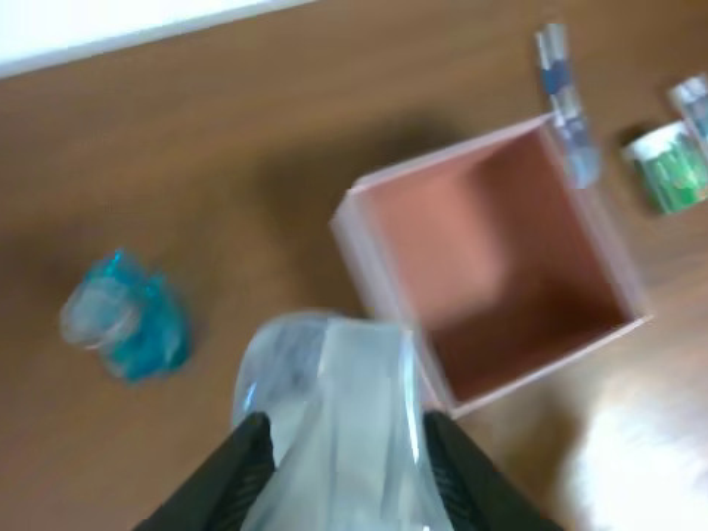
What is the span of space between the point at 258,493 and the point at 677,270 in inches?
22.60

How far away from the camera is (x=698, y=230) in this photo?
53.4 centimetres

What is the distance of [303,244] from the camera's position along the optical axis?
0.45 meters

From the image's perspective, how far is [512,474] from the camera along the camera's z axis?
444mm

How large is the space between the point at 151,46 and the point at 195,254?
0.21 metres

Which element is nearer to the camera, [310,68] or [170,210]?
[170,210]

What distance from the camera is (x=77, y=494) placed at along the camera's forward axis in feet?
1.25

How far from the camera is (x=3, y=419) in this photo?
1.253 ft

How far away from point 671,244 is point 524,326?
0.21 metres

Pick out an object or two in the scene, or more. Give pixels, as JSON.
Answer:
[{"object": "clear bottle", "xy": [320, 368]}]

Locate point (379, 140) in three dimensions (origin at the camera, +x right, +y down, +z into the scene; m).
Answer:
(0.026, -0.127, 0.488)

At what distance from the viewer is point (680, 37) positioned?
0.59 meters

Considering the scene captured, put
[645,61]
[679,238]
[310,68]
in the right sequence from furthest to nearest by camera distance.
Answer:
1. [645,61]
2. [679,238]
3. [310,68]

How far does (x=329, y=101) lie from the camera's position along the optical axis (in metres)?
0.49

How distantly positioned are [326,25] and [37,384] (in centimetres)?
43.7

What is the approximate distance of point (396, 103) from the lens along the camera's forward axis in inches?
19.68

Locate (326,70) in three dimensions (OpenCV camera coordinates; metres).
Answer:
(-0.028, -0.202, 0.494)

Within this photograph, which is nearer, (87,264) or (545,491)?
(87,264)
